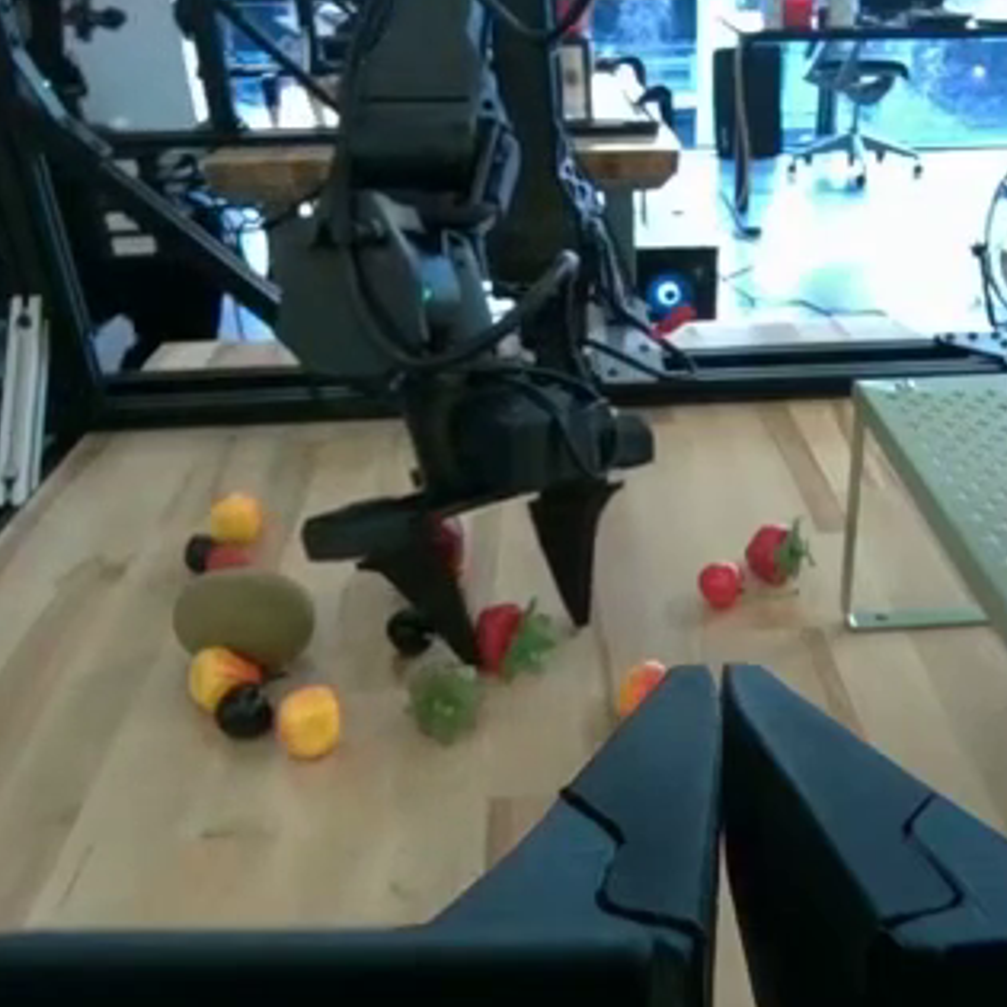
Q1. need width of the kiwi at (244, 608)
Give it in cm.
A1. Width-wise, the kiwi at (244, 608) comes in at 3.9 centimeters.

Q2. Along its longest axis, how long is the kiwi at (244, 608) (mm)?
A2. Measured along its longest side, the kiwi at (244, 608) is about 68 millimeters.

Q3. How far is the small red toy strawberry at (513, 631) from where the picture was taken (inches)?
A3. The small red toy strawberry at (513, 631) lies at roughly 20.5 inches from the camera.

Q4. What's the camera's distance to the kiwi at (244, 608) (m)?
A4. From the viewpoint of this photo, the kiwi at (244, 608) is 0.511 meters away.

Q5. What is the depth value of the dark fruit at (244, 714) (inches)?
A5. In this image, the depth of the dark fruit at (244, 714) is roughly 18.8 inches.

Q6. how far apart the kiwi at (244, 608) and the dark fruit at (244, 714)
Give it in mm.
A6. The straight-line distance between the kiwi at (244, 608) and the dark fruit at (244, 714) is 59 millimeters.

